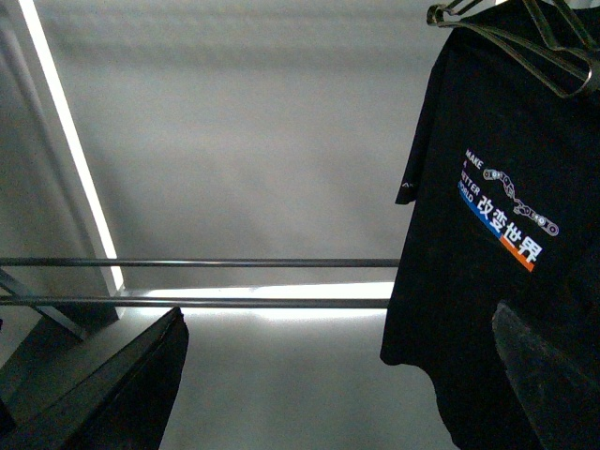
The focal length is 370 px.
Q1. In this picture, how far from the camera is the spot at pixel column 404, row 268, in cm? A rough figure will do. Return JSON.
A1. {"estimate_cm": 77}

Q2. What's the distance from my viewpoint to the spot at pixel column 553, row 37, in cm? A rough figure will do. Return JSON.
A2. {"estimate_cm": 33}

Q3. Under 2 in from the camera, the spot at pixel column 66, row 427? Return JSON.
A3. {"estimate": false}

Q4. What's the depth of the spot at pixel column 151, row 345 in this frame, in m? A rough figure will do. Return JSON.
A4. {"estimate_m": 0.08}

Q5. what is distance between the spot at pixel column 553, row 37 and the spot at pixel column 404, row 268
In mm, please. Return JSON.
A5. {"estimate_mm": 507}

